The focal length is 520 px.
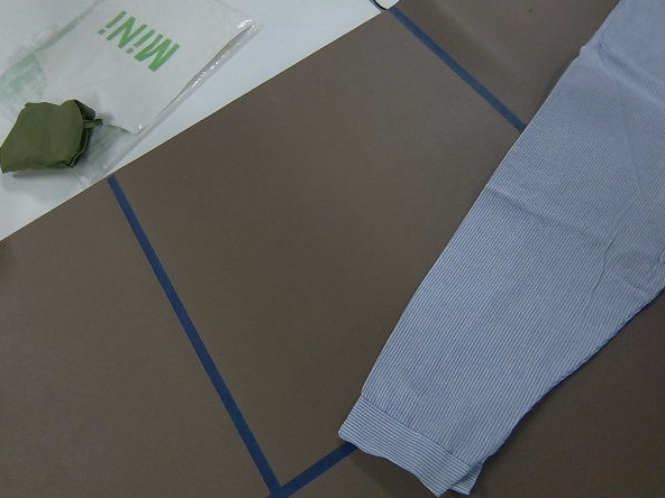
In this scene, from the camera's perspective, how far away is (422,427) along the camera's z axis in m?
0.438

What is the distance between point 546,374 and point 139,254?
1.363ft

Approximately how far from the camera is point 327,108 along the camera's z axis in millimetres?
602

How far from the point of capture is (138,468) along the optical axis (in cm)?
46.3

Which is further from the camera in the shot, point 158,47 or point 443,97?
point 158,47

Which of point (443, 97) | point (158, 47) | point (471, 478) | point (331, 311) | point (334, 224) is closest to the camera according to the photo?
point (471, 478)

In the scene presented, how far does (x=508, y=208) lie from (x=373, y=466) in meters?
0.275

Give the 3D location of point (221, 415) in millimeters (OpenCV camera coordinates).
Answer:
(-101, 152, 474)

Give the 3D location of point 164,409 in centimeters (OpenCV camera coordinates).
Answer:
(-15.6, 15.0, 48.3)

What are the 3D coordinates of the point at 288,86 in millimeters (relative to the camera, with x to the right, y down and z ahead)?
(-53, -194, 623)

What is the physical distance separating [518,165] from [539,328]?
171mm

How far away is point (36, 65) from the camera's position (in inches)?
33.24

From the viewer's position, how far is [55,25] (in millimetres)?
880

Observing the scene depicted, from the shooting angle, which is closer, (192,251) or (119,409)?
(119,409)

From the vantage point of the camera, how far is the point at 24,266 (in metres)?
0.568

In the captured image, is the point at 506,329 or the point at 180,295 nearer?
the point at 506,329

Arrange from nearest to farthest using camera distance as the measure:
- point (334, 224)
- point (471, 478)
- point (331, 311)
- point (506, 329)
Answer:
point (471, 478) → point (506, 329) → point (331, 311) → point (334, 224)

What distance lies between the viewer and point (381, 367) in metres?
0.468

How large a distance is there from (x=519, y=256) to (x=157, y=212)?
14.98 inches

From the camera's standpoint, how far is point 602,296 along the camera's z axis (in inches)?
18.59

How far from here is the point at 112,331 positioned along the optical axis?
522 millimetres

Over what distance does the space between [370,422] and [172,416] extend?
18.3 centimetres

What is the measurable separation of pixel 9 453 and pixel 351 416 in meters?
0.326
